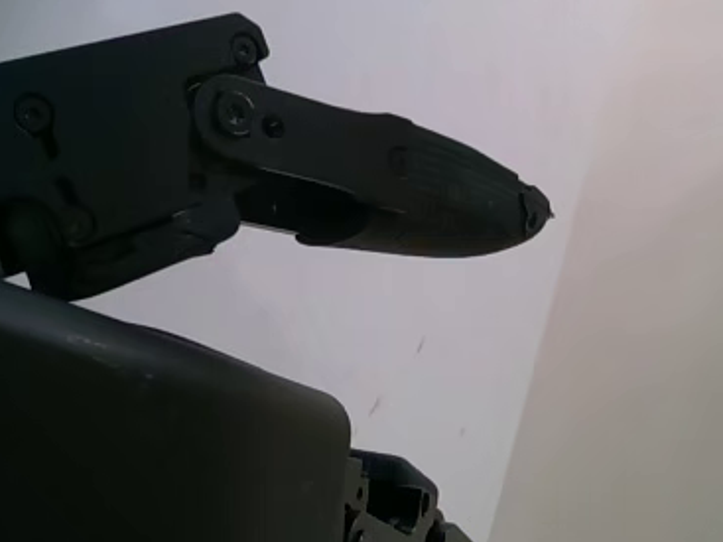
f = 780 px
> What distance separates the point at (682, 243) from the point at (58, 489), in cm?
58.9 cm
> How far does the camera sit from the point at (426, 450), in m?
0.428 m
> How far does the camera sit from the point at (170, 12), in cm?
23.2 cm
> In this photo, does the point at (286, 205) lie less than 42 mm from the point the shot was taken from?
No
